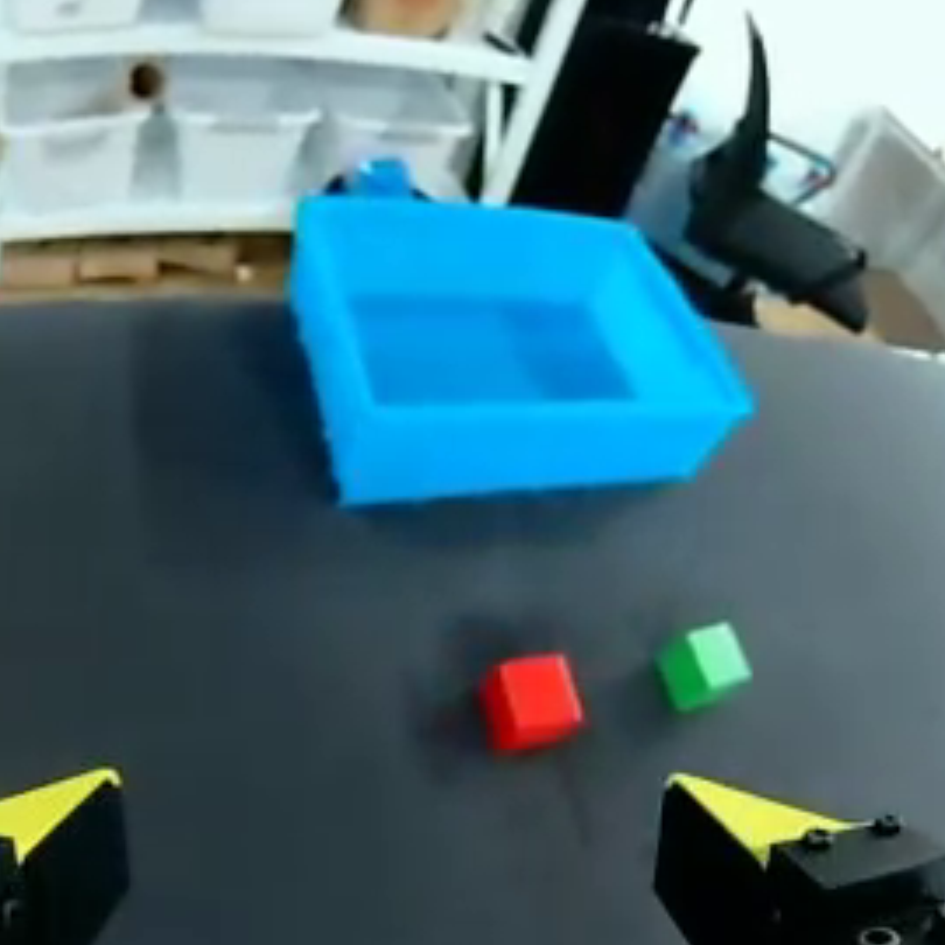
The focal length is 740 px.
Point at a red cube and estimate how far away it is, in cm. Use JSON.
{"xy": [537, 708], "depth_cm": 28.8}
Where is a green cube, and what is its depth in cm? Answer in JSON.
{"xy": [705, 663], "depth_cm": 31.9}
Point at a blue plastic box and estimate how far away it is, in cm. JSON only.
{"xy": [495, 348], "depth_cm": 44.9}
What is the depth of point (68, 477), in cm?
32.7
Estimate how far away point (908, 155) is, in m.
2.109
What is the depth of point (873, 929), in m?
0.051
